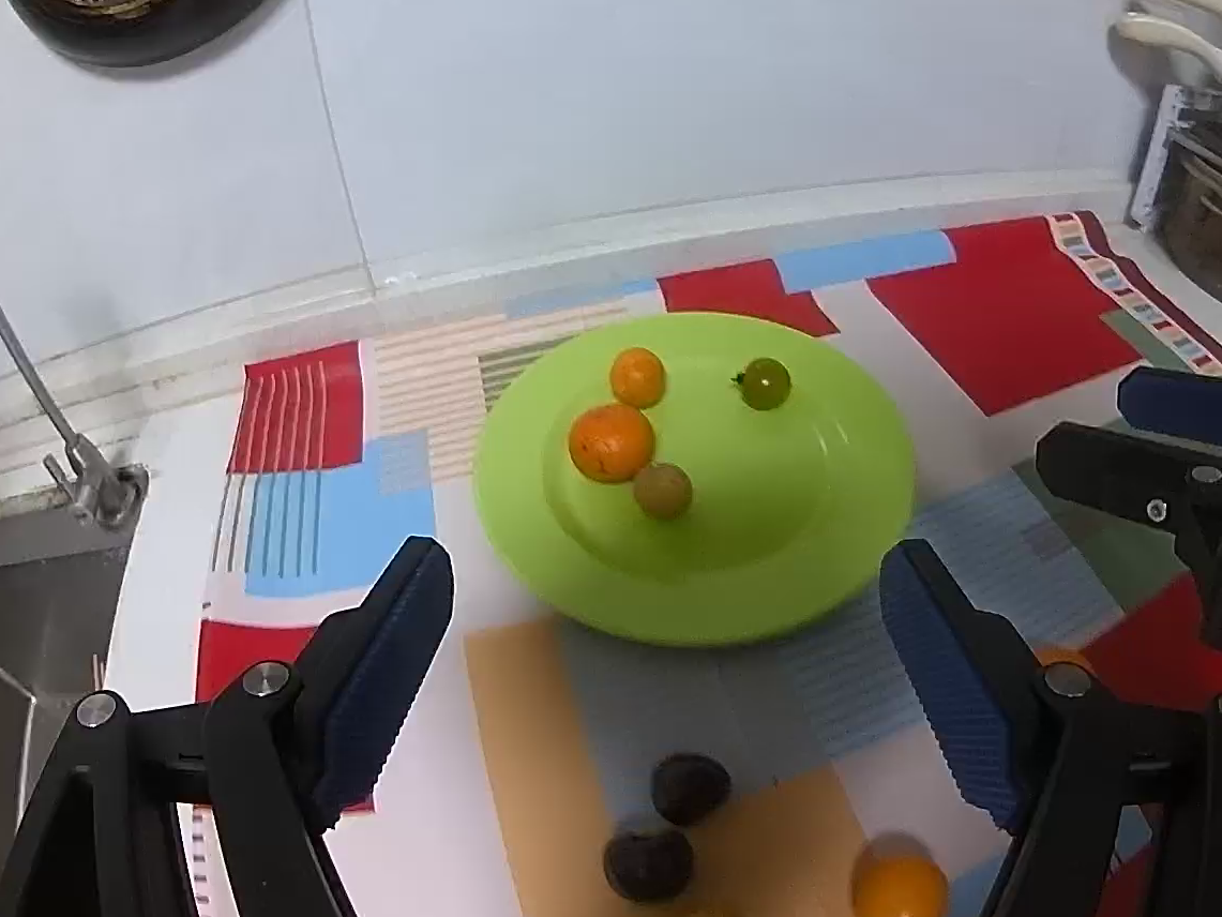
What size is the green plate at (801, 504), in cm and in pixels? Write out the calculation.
Actual size ~ 21.4 cm
Opposite edges: (474, 479), (913, 479)
Size in pixels = 913 - 474 = 439 px
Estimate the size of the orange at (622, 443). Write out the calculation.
Actual size ~ 4.1 cm
Opposite edges: (568, 443), (653, 443)
Size in pixels = 653 - 568 = 85 px
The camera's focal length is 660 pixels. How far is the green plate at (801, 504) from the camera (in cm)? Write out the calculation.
Distance from the camera = focal length * actual size / size in pixels = 660 * 21.4 / 439 = 32.2 cm
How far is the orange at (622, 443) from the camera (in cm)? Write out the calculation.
Distance from the camera = focal length * actual size / size in pixels = 660 * 4.1 / 85 = 31.8 cm
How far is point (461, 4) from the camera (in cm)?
31.3
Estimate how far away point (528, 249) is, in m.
0.424
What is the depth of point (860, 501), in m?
0.301
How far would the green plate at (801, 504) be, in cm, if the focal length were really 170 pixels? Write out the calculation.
Distance from the camera = focal length * actual size / size in pixels = 170 * 21.4 / 439 = 8.3 cm
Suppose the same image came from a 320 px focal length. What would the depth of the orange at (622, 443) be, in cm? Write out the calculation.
Distance from the camera = focal length * actual size / size in pixels = 320 * 4.1 / 85 = 15.4 cm
